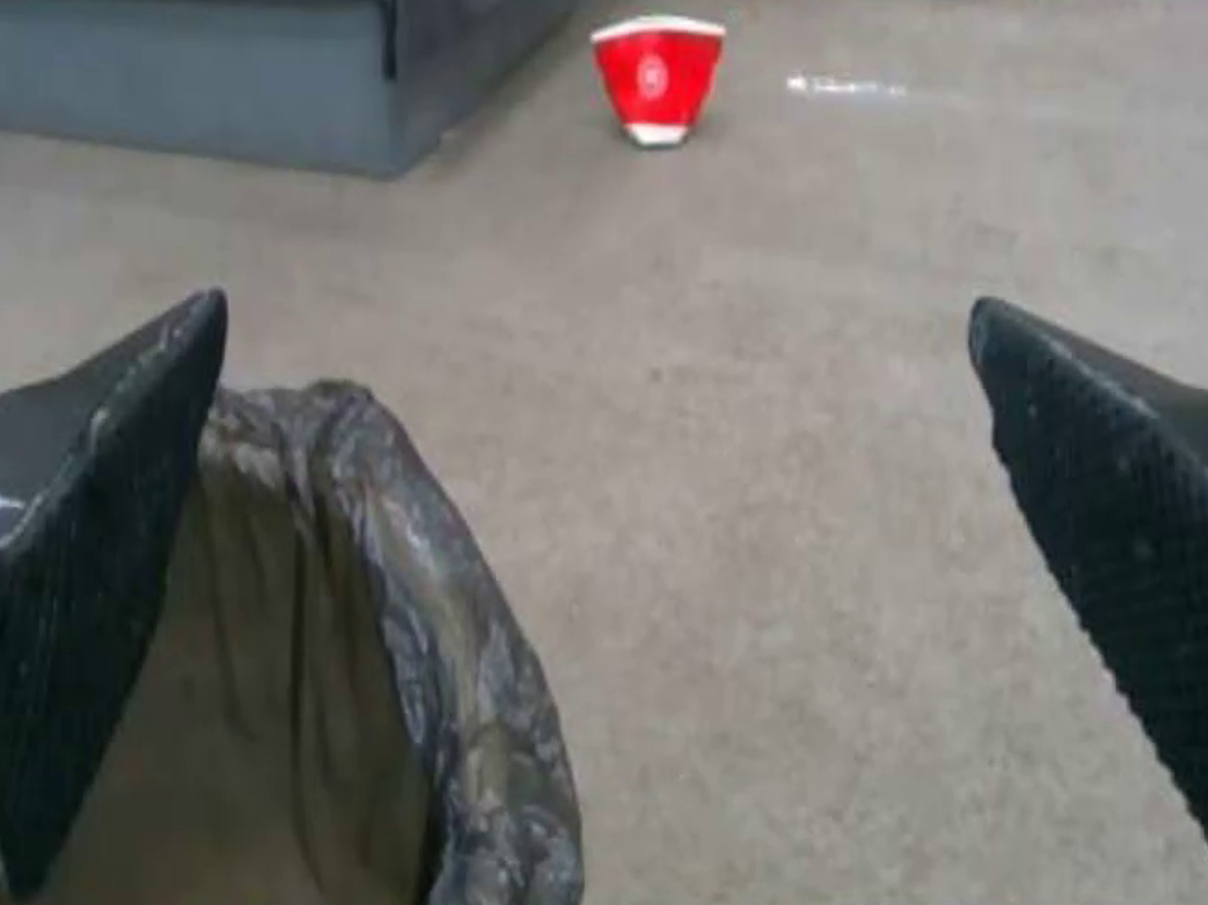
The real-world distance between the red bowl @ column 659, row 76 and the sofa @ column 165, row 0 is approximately 592 mm.
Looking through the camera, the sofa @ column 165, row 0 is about 1084 mm away.
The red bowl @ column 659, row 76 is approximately 127 mm in width.
